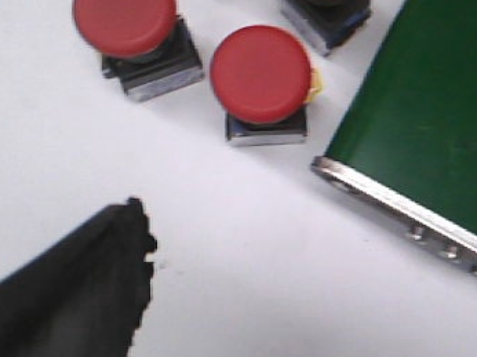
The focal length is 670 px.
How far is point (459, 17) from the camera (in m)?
0.267
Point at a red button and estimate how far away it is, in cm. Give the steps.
Location: (261, 70)
Edge pixels: (210, 74), (310, 74)
Size in pixels = 310 − 210 = 100 px
Physical size ≈ 3.7 cm
Distance = focal length × physical size ÷ size in pixels = 670 × 3.7 ÷ 100 = 24.8 cm
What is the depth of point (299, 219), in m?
0.309
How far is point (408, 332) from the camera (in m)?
0.299
